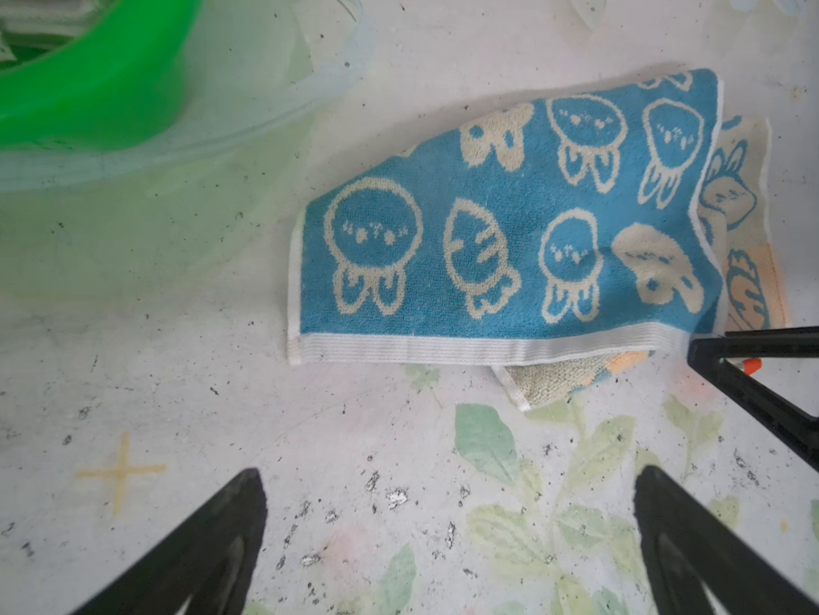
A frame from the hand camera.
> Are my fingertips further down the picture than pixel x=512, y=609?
no
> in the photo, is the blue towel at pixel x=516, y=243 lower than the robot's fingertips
no
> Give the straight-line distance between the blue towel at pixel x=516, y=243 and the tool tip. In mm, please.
142 millimeters
